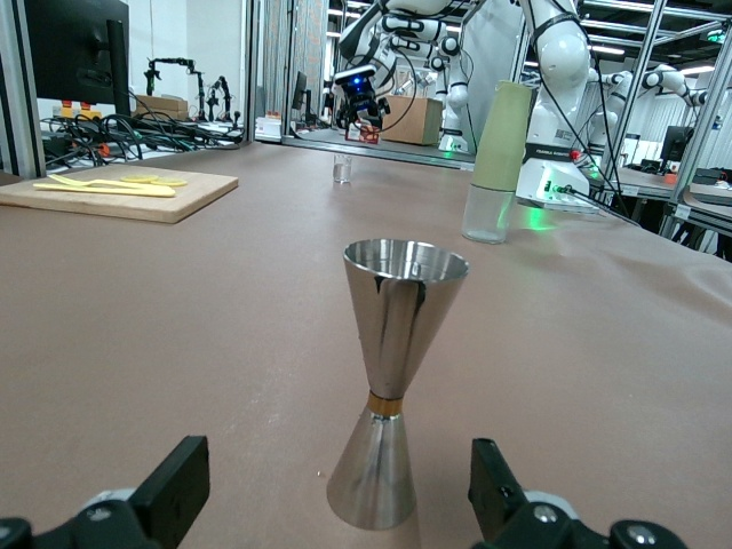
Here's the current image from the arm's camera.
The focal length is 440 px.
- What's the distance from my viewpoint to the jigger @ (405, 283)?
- Approximately 0.144 m
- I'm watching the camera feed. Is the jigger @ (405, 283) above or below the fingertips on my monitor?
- Above
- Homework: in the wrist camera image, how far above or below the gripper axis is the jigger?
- 0.063 m up
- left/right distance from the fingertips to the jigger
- 0.022 m right
